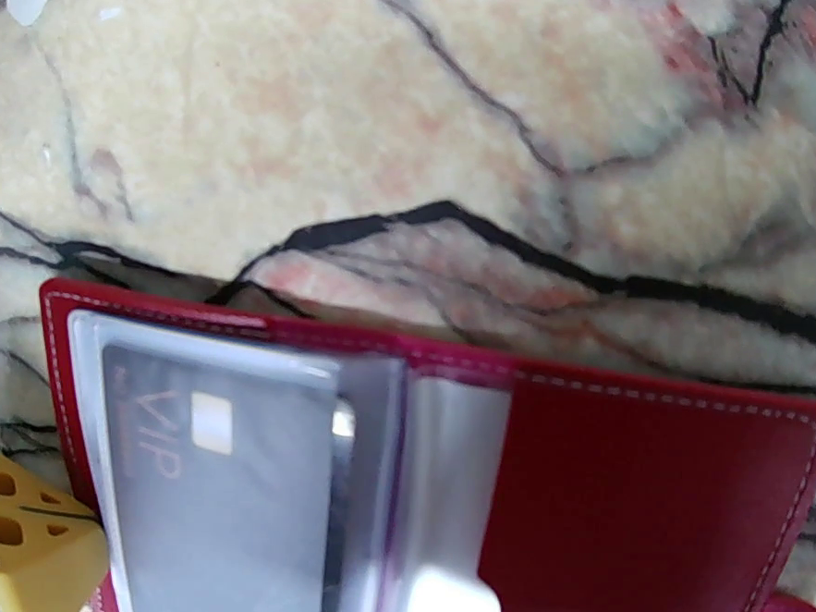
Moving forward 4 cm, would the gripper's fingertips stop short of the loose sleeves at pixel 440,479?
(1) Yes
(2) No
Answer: 2
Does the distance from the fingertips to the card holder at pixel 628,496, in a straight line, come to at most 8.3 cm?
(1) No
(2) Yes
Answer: 2
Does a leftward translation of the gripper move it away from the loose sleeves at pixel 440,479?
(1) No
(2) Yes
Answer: 2
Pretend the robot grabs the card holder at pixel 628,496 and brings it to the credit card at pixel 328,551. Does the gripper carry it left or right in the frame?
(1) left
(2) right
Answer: 1
